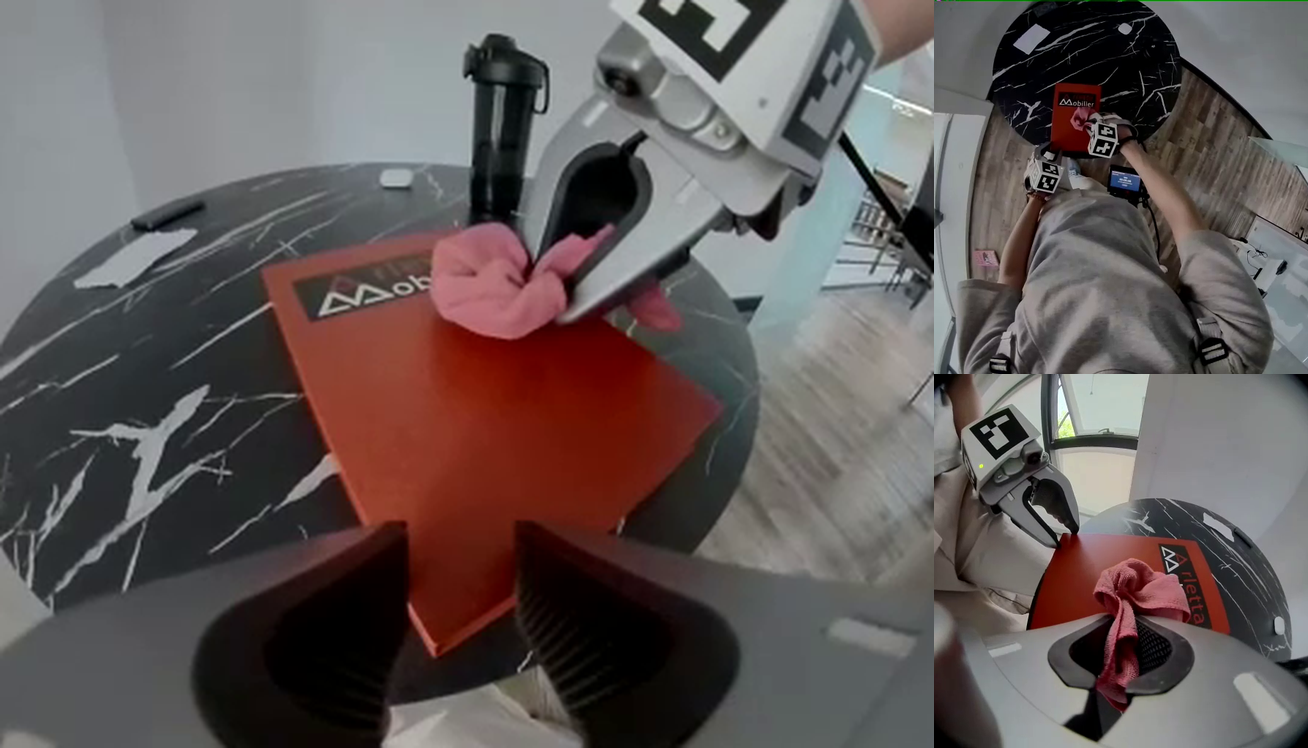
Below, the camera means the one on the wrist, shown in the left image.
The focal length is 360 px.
[INFO] estimated 3D distance, the black bottle @ (501,126) to pixel (512,634): 415 mm.
[INFO] the black bottle @ (501,126) range from camera: 333 mm.
[INFO] pixel (484,389) depth (from camera): 150 mm.
